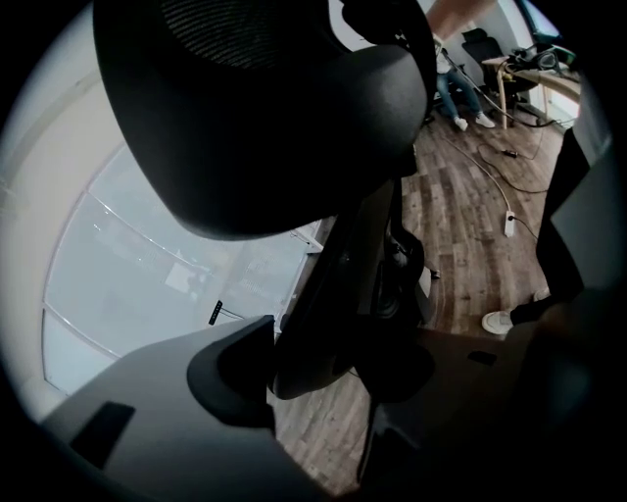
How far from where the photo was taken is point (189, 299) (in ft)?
3.373

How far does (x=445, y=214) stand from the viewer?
0.931 metres

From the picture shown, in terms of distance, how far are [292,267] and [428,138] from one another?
2481 millimetres

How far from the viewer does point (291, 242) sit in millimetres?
1740

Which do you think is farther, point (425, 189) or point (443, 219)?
point (425, 189)

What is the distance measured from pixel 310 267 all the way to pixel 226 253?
3.122 feet

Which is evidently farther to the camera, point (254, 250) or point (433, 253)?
point (254, 250)

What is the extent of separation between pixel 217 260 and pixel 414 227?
175.7 centimetres

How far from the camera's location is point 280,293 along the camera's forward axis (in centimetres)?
160.6

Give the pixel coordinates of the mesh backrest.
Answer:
[227,31]

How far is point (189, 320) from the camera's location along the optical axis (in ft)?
3.288

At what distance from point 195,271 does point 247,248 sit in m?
0.524

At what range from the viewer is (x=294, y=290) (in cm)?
173.9

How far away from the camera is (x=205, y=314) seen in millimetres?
1102

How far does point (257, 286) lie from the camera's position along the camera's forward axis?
1439 millimetres

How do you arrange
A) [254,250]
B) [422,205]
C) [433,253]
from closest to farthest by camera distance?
[433,253] → [422,205] → [254,250]

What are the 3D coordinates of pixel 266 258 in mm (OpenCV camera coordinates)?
(-486, 99, 1522)

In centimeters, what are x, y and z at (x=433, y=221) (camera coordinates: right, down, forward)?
(97.1, -22.5, 98.6)
